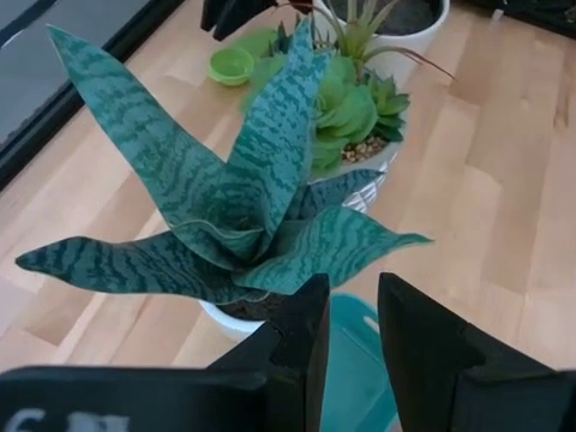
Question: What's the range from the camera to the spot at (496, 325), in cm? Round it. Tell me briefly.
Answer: From where the picture was taken, the spot at (496, 325) is about 36 centimeters away.

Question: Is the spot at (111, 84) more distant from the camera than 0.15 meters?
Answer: yes

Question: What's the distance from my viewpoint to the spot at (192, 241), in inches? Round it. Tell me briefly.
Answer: The estimated depth of the spot at (192, 241) from the camera is 9 inches.

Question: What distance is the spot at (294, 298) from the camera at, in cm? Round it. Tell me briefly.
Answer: The spot at (294, 298) has a depth from the camera of 9 centimeters.

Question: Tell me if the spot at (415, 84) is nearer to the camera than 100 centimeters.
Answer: yes

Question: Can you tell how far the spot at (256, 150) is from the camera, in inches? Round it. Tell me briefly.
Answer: The spot at (256, 150) has a depth from the camera of 9 inches.

